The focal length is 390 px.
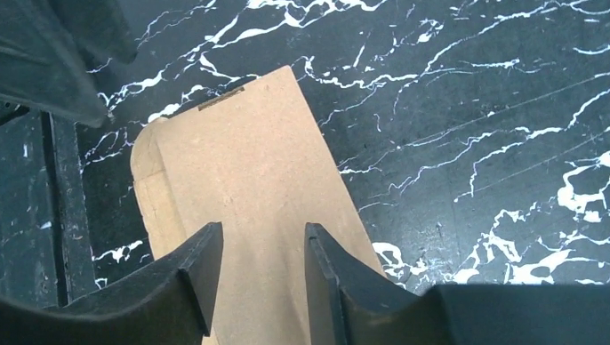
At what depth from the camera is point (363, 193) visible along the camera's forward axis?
251mm

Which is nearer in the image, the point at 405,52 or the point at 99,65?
the point at 405,52

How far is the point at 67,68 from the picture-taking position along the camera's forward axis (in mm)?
164

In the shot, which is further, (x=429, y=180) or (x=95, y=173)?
(x=95, y=173)

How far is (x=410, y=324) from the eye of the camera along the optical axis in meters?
0.042

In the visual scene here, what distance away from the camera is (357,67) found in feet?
0.903

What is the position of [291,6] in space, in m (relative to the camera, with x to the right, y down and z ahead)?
(-0.011, -0.128, 0.301)

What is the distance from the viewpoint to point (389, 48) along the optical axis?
27.4 cm

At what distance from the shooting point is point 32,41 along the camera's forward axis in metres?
0.155

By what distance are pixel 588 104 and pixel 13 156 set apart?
0.437 m

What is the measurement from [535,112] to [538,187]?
4.6 cm

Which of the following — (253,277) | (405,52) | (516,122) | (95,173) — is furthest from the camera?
(95,173)

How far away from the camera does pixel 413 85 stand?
26.3 centimetres

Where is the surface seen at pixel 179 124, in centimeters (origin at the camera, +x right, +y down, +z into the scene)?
(-7.6, -2.9, 22.8)

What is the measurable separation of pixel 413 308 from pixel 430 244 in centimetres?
20.5

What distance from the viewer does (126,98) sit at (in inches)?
12.34

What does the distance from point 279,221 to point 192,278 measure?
107 mm

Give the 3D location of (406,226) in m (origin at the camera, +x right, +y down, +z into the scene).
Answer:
(0.062, 0.033, 0.240)

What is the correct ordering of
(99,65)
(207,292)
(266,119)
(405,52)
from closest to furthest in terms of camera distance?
1. (207,292)
2. (266,119)
3. (405,52)
4. (99,65)

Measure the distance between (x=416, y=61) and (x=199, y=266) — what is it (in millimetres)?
218

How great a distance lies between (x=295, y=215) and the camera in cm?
20.0

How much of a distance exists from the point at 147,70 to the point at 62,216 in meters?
0.139

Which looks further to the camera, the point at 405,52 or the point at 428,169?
the point at 405,52
